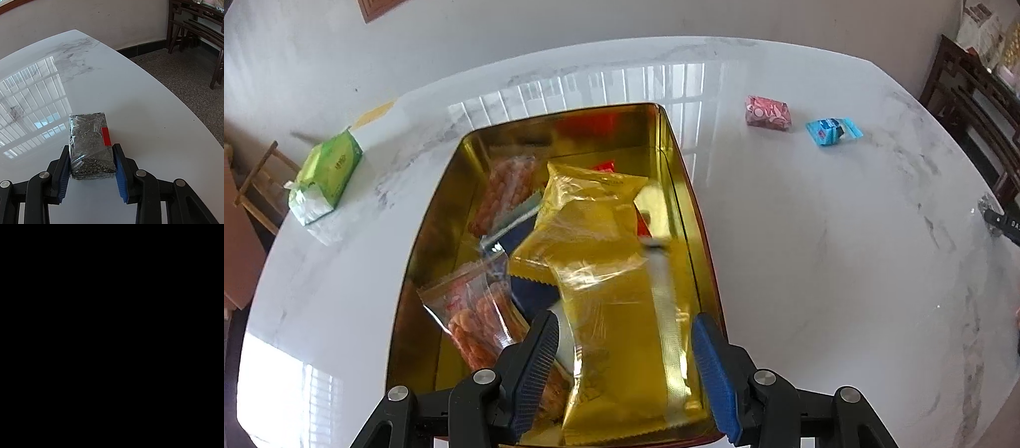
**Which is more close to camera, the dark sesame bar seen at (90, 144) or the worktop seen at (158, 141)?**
the dark sesame bar

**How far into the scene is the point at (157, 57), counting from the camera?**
approx. 155.2 centimetres

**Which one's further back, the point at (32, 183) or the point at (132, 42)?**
the point at (132, 42)

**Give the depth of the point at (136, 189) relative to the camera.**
approx. 7.1 centimetres

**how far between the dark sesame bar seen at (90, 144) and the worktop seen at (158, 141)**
approx. 7.3 centimetres

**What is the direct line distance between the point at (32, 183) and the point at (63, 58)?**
approx. 27.5 centimetres

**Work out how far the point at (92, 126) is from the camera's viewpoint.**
approx. 11.9 centimetres

